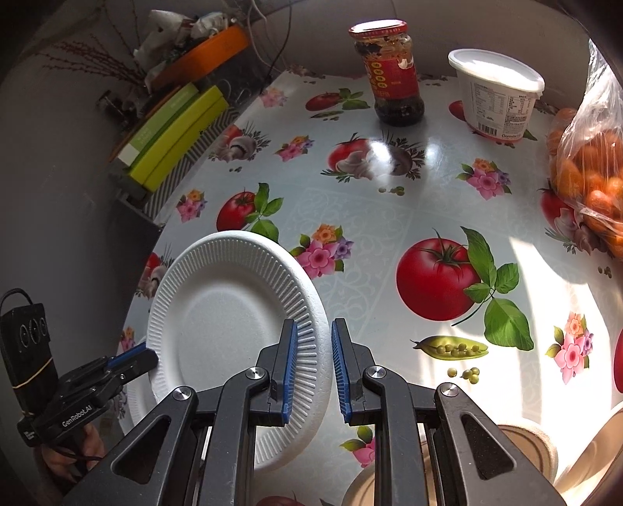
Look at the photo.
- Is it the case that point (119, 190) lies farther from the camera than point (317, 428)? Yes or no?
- Yes
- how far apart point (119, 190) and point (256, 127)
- 32.2 inches
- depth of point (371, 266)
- 7.6 inches
